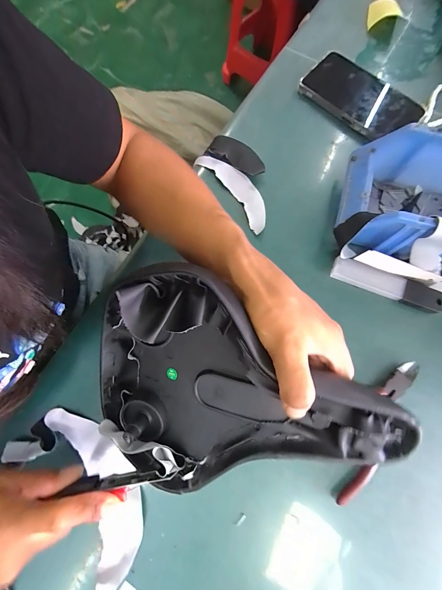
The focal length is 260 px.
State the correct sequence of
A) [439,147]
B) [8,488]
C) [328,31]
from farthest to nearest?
[328,31], [439,147], [8,488]

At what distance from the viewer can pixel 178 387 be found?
21.9cm

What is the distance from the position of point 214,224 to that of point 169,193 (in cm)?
5.7

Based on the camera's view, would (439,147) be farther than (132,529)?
Yes

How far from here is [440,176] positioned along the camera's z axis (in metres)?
0.330

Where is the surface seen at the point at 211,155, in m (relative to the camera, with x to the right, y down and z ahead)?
(-0.013, -0.183, 0.351)

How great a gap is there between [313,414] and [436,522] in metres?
0.202

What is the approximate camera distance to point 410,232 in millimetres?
268

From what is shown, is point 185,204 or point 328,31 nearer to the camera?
point 185,204

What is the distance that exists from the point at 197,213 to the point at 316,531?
0.313 metres

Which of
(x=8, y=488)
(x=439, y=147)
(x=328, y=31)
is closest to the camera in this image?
(x=8, y=488)

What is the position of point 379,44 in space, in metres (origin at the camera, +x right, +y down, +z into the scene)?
(0.253, -0.398, 0.437)

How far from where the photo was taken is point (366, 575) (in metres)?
0.241

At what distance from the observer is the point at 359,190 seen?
304 mm

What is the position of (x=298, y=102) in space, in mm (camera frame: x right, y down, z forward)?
(116, -290, 410)

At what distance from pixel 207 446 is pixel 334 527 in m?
0.160

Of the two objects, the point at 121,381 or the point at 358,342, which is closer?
the point at 121,381

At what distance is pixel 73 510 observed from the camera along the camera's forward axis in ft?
0.571

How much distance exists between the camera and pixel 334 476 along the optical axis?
0.262 m

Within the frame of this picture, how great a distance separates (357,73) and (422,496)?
0.530m

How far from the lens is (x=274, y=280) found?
186 mm

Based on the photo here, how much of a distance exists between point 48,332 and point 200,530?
0.233m

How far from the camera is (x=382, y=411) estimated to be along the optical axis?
178mm
